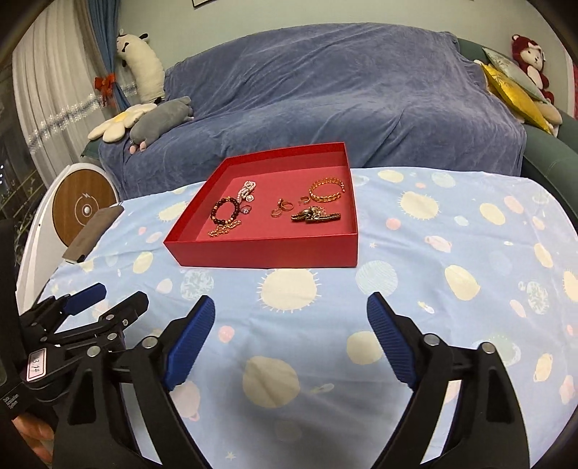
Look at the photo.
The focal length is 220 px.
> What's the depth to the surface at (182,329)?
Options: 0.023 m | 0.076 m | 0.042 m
0.076 m
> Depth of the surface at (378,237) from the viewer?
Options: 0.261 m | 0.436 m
0.261 m
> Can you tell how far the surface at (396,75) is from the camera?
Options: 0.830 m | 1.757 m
0.830 m
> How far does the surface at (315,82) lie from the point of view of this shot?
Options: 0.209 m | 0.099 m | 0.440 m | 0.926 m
0.926 m
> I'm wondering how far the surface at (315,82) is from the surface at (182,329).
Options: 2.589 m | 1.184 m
1.184 m
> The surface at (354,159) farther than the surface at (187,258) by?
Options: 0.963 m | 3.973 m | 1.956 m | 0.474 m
0.474 m
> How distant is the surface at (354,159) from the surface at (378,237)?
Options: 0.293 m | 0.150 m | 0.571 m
0.571 m
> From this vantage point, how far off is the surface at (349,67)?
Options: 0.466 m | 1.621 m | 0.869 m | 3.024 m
0.869 m
